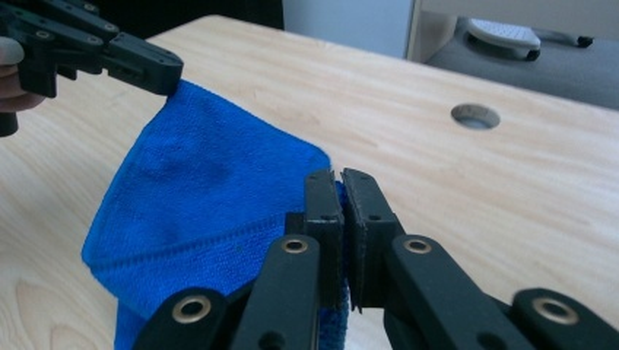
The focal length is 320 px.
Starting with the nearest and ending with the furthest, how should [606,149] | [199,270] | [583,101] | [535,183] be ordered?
[199,270] < [535,183] < [606,149] < [583,101]

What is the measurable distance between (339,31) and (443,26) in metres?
0.543

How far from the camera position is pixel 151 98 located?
0.417m

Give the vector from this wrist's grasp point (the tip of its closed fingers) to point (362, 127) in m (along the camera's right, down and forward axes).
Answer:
(0.049, -0.057, 0.229)

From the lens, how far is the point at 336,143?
1.062 ft

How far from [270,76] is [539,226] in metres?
0.349

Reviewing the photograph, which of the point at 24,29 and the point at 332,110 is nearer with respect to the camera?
the point at 24,29

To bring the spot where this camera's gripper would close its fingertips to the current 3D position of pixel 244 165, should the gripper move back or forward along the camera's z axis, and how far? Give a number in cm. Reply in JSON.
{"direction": "forward", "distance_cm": 8.4}

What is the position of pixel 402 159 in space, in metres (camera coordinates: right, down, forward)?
(0.088, -0.014, 0.301)

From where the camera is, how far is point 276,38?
0.533 meters

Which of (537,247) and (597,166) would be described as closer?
(537,247)

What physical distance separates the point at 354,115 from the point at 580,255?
0.756 feet

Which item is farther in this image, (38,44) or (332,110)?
(332,110)

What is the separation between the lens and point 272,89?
41.1 cm

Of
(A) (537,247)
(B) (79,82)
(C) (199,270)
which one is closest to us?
(C) (199,270)

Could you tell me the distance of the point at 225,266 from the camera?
0.512 feet

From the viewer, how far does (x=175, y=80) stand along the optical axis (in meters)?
0.196

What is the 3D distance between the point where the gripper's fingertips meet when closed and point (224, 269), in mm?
76

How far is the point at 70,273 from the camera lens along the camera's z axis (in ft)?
0.774

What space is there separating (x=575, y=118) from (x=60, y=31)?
0.442 m

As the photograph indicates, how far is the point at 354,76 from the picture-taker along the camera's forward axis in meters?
0.423

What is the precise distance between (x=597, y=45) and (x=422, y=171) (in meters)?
2.079

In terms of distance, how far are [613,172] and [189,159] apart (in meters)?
0.345

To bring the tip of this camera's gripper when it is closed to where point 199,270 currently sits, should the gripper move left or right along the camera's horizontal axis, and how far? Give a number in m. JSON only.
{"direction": "left", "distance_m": 0.064}

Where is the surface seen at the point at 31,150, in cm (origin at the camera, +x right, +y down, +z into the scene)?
(-30.8, -2.6, 35.0)

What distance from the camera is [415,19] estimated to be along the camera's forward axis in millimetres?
1390

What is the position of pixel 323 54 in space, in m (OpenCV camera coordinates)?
(0.022, -0.181, 0.478)
